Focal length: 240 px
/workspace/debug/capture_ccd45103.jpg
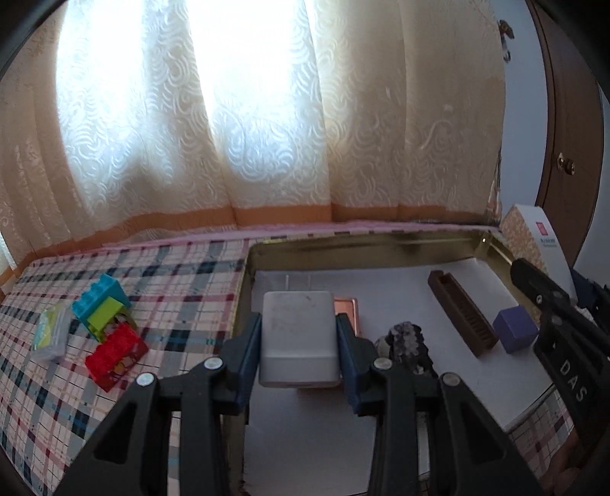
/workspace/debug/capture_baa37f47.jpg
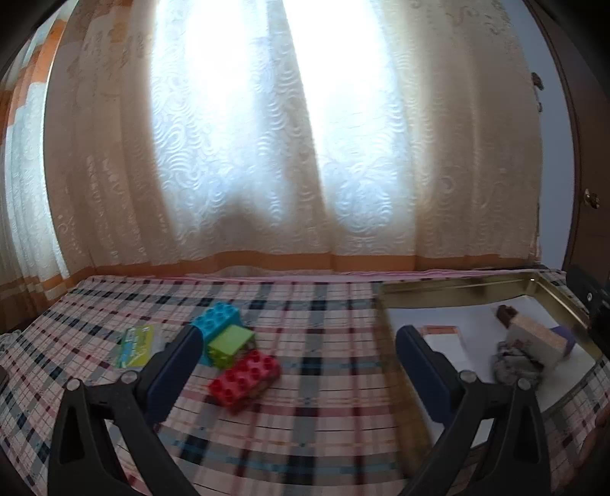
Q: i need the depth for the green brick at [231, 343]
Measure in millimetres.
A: 204mm.
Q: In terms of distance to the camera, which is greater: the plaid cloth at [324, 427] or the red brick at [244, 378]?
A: The red brick.
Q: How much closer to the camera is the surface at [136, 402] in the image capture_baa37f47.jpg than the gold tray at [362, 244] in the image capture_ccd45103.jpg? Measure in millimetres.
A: 173mm.
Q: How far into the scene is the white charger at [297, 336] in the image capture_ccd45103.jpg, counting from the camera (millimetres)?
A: 102mm.
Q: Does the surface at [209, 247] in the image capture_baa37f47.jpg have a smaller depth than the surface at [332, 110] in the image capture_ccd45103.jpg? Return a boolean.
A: False
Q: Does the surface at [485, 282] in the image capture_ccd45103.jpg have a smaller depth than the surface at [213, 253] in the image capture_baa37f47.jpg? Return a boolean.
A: True
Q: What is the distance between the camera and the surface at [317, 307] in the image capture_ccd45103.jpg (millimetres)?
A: 113mm.
